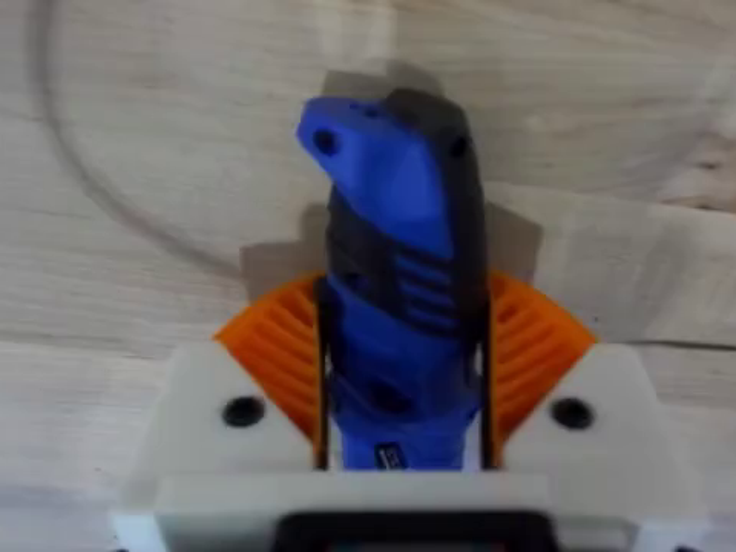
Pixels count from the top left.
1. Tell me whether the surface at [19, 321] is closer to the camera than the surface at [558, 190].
No.
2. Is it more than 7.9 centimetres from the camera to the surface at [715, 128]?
Yes.
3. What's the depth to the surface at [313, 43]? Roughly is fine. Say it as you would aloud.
Sixteen centimetres.
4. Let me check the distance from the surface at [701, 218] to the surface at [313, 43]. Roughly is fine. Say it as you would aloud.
Fourteen centimetres.
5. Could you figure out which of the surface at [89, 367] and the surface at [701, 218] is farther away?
The surface at [89, 367].
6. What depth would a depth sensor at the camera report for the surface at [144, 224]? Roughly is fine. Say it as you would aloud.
Nineteen centimetres.
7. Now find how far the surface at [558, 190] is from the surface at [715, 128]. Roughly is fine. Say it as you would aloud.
Five centimetres.
